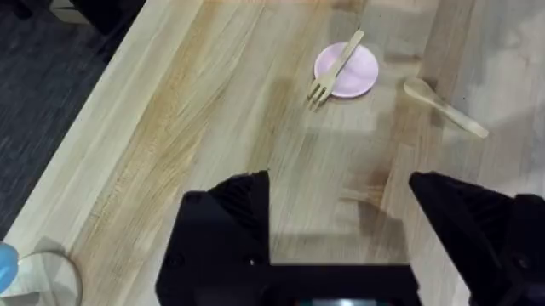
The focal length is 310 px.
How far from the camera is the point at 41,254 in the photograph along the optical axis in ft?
0.981

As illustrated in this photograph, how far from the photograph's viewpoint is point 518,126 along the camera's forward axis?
41.4 cm

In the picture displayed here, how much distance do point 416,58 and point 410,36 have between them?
0.110 feet

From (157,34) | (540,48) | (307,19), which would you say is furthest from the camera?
(540,48)

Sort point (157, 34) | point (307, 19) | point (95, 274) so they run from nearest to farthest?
1. point (95, 274)
2. point (157, 34)
3. point (307, 19)

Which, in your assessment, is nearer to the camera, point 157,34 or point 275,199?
point 275,199

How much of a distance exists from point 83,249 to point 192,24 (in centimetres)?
28.4

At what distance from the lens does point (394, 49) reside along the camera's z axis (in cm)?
42.0

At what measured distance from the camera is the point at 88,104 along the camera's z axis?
0.344 m

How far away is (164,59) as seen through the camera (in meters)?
0.371

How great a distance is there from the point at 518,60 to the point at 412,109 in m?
0.194

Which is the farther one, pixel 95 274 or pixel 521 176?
pixel 521 176

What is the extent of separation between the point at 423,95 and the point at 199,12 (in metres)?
0.309

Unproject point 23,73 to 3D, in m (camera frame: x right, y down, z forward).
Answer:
(-0.963, -0.324, 1.210)

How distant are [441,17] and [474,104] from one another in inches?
5.45

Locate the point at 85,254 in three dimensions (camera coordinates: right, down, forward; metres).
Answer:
(-0.181, 0.097, 0.304)

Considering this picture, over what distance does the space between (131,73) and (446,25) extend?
0.432 m

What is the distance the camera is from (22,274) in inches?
11.53

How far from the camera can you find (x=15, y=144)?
1.127 metres

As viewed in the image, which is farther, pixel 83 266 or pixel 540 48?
pixel 540 48

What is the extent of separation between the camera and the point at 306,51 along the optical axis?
401 millimetres

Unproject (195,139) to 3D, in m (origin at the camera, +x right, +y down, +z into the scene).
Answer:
(-0.084, -0.019, 0.350)

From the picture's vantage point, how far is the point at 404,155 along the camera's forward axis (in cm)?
38.0
